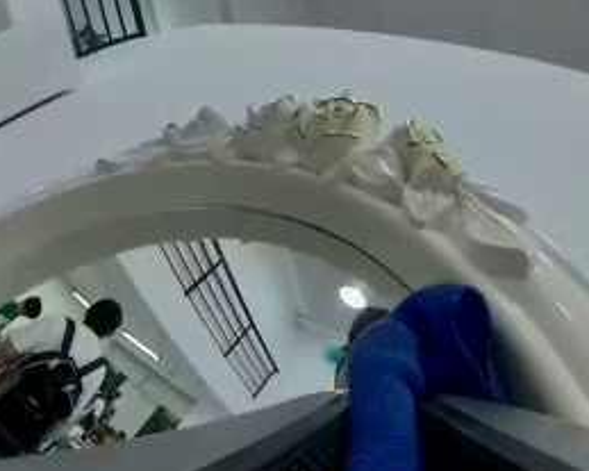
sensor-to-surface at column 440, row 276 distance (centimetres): 12.6
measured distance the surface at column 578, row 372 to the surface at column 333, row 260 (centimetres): 14.3
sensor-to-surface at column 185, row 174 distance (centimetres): 24.2
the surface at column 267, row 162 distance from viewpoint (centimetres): 21.6
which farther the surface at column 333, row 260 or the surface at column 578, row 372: surface at column 333, row 260
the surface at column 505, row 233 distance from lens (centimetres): 11.6
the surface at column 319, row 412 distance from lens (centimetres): 9.2
